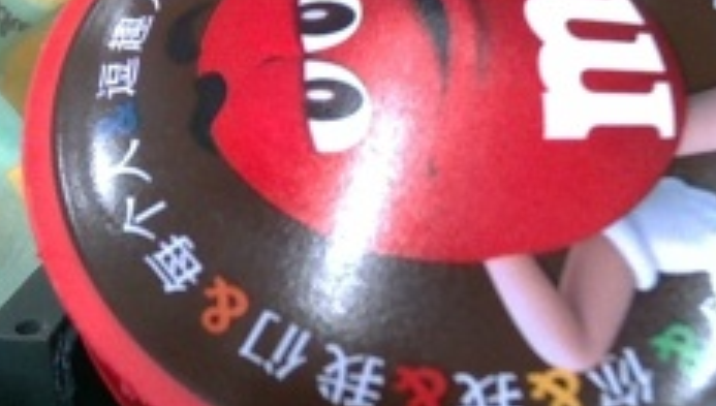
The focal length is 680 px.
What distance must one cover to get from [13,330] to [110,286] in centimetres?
2.1

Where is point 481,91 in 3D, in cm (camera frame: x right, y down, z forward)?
(1.3, -1.1, 7.2)

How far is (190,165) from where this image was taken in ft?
0.214

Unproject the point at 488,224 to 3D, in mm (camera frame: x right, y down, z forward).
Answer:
(12, 2, 65)

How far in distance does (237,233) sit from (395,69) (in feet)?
0.081

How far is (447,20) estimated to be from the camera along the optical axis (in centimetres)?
7.6

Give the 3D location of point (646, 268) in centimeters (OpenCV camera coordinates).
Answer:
(2.7, 0.6, 6.4)

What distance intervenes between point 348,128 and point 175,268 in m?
0.022

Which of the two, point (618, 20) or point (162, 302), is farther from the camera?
point (618, 20)

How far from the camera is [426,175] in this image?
0.067 metres

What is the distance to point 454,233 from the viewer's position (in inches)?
2.51

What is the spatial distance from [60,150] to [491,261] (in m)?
0.043

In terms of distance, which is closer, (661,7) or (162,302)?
(162,302)

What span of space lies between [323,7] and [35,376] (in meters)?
0.052

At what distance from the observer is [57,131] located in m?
0.067

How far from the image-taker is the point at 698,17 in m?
0.080

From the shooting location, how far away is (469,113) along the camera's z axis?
70 millimetres

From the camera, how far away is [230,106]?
0.069m

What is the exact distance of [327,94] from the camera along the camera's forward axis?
0.070 meters

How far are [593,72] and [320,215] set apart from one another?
34 mm
